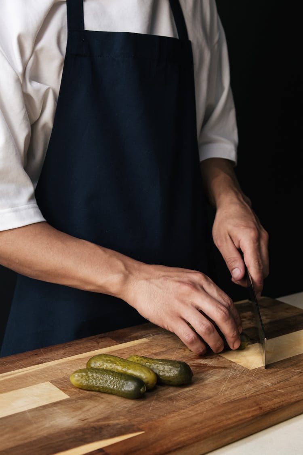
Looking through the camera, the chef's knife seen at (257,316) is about 1.25 meters away.
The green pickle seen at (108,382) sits 1.10 meters from the camera.
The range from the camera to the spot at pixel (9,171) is 1.22 meters.
